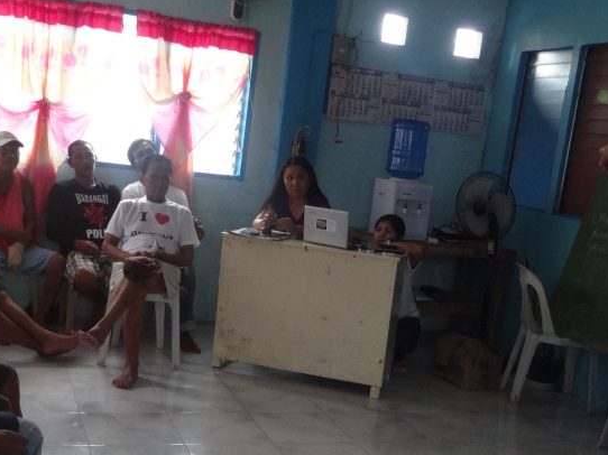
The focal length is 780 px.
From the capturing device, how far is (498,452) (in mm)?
3653

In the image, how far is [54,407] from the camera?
11.4 feet

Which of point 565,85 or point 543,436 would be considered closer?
point 543,436

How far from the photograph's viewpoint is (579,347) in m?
4.74

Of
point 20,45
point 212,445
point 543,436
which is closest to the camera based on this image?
point 212,445

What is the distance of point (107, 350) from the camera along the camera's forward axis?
13.9 ft

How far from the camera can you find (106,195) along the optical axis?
16.3 feet

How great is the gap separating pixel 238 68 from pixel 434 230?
69.6 inches

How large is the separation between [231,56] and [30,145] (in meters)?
1.46

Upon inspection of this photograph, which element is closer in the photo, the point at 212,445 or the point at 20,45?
the point at 212,445

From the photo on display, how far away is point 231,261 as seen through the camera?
4.25m

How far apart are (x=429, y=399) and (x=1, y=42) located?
3366 millimetres

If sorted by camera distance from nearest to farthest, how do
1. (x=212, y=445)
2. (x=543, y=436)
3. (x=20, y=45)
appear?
(x=212, y=445) → (x=543, y=436) → (x=20, y=45)

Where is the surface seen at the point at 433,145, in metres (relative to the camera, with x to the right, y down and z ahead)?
(0.97, -0.61, 5.88)

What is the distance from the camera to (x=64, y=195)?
485 cm

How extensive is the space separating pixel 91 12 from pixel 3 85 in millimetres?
715

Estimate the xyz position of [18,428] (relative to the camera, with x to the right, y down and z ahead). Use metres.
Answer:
(-0.77, 0.54, 2.06)

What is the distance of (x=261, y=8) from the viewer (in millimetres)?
5411

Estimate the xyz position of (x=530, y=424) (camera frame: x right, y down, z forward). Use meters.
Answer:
(1.21, 1.05, 4.15)

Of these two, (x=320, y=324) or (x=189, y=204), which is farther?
(x=189, y=204)

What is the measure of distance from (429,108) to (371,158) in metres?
0.57

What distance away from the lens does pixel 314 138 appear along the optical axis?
5.60m

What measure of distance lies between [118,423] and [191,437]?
341 mm
